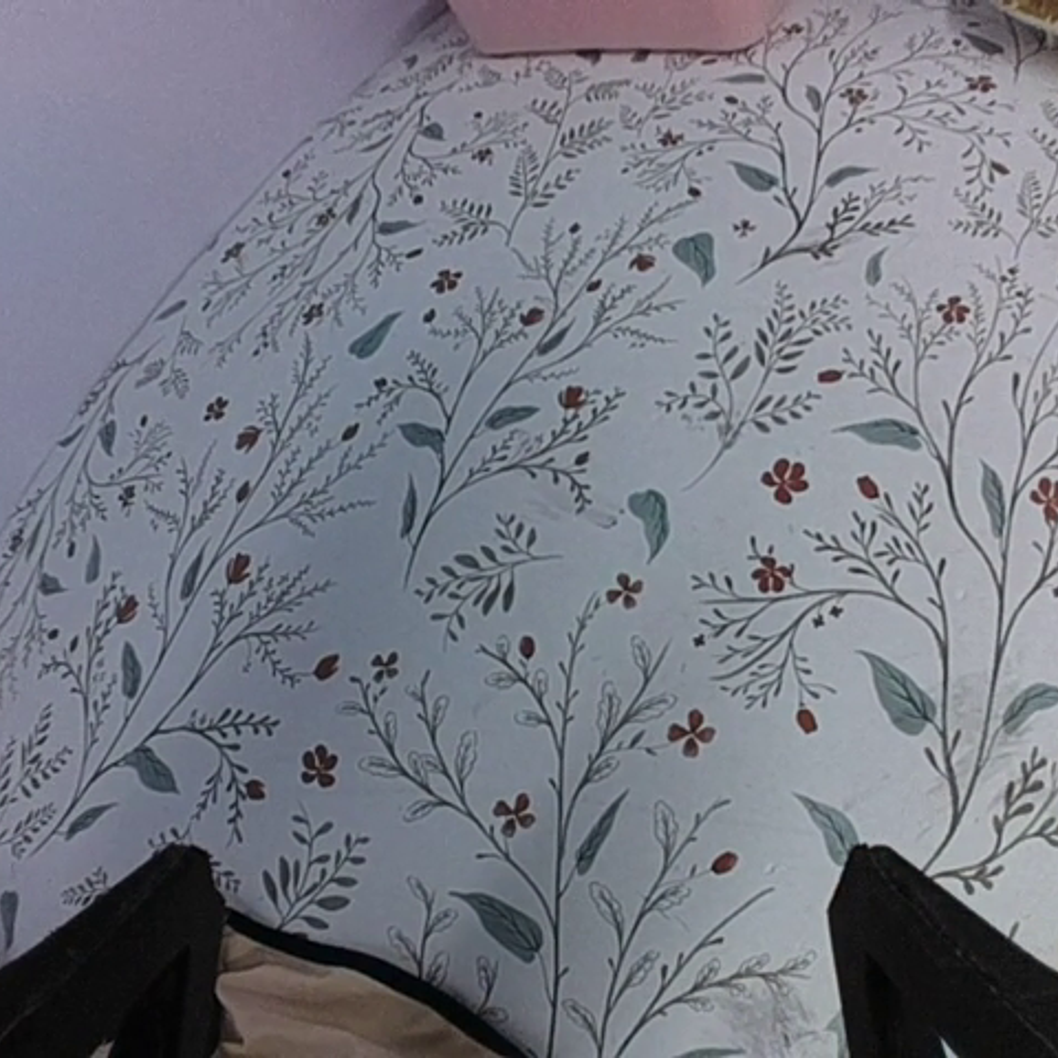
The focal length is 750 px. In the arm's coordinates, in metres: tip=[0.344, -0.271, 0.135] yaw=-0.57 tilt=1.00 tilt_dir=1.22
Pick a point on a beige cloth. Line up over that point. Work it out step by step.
Beige cloth: pixel (333, 1003)
Spot straight below the gripper: (670, 898)
Offset right in the image: about -0.107 m
Offset up in the image: about -0.038 m
Image right, in the arm's axes = (cos(yaw), sin(yaw)) = (cos(-0.57), sin(-0.57)) = (0.842, -0.540)
Image up, in the arm's axes = (-sin(yaw), cos(yaw)) = (0.540, 0.842)
Move = offset right * image right + offset up * image up = -0.107 * (0.842, -0.540) + (-0.038) * (0.540, 0.842) = (-0.111, 0.026) m
Target = tip + move = (0.344, -0.271) + (-0.111, 0.026) = (0.233, -0.245) m
Distance to move = sqrt((-0.111)^2 + 0.026^2) = 0.114 m
Lined up to begin with (within 0.02 m)? 0.114 >= 0.02, so no
